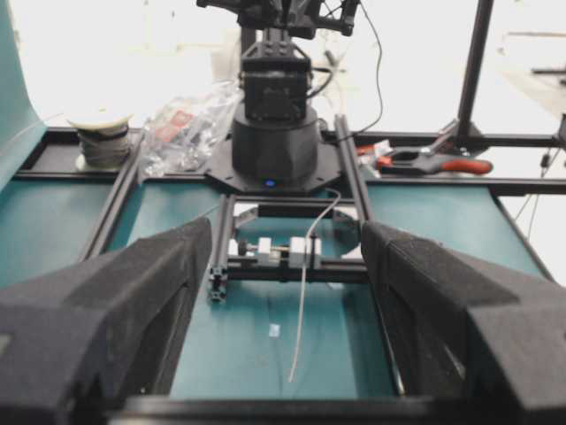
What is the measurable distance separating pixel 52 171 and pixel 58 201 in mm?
92

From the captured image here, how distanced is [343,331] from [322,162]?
1.111 ft

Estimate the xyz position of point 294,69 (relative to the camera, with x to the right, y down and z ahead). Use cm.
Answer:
(2.7, -18.2, 73.5)

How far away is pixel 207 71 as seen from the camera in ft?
9.892

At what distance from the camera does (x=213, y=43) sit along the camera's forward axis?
350.2 centimetres

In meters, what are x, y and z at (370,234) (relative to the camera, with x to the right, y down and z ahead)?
(0.026, 0.007, 0.153)

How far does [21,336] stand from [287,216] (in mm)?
625

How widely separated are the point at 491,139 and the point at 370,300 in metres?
0.482

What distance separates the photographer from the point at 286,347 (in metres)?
0.534

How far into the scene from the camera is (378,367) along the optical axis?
0.514 metres

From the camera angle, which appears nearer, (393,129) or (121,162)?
(121,162)

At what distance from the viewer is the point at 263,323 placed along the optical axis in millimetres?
563

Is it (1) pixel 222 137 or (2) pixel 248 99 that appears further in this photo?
(1) pixel 222 137

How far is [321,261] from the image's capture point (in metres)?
0.599

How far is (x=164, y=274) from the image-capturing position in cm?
12.8

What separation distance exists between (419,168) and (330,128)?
226 millimetres

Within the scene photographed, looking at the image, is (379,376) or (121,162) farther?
(121,162)

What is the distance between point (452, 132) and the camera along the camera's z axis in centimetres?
94.6

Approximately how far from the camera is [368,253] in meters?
0.157

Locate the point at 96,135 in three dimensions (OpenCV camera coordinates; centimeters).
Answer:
(-25.2, -10.5, 80.1)

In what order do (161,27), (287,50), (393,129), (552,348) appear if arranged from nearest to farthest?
(552,348) → (287,50) → (393,129) → (161,27)

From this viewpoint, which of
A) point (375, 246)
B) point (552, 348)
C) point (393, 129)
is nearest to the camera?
point (552, 348)

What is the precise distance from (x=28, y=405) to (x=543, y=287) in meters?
0.089
